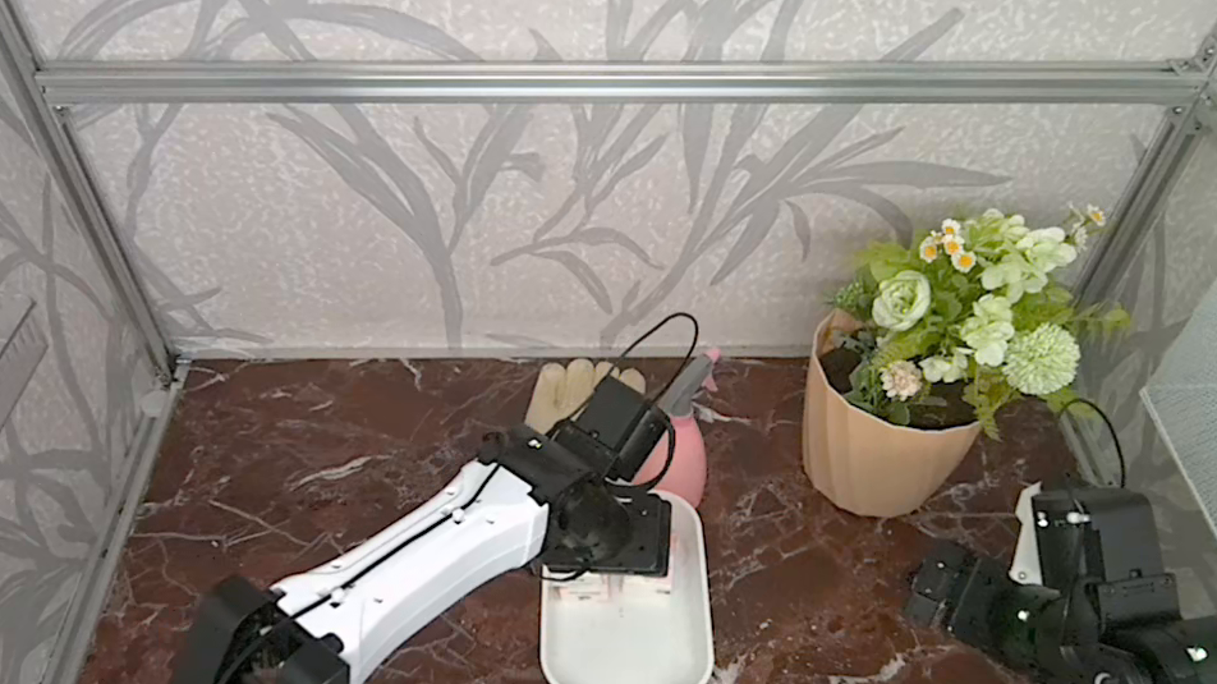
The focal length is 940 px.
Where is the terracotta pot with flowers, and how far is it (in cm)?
(936, 336), 87.5 cm
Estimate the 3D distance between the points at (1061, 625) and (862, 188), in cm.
63.9
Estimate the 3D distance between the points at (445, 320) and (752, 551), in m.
0.500
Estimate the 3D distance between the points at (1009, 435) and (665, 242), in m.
0.486
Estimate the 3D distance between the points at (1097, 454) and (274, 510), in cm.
101.1
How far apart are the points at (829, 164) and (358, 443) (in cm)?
63.8
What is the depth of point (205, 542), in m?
1.047
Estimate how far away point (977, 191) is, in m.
1.097
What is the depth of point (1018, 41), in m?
0.955
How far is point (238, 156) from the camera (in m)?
1.044
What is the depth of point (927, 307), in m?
0.888
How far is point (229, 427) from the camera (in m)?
1.160
